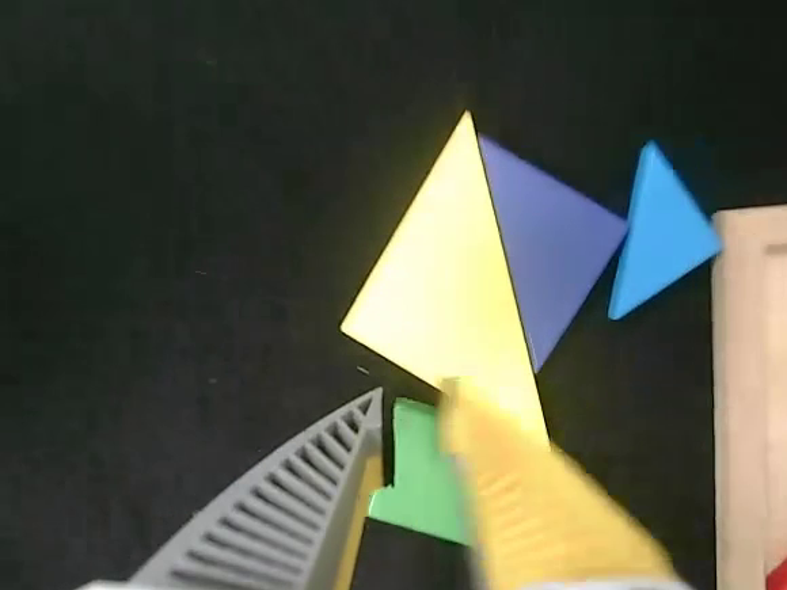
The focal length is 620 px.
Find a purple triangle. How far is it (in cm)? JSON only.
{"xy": [550, 246], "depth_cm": 16.6}
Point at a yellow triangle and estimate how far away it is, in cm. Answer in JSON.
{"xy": [441, 296], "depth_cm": 17.3}
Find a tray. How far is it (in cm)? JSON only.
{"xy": [740, 430], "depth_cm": 16.9}
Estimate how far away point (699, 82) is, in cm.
16.5
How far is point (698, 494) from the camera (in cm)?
17.9
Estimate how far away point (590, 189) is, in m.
0.17
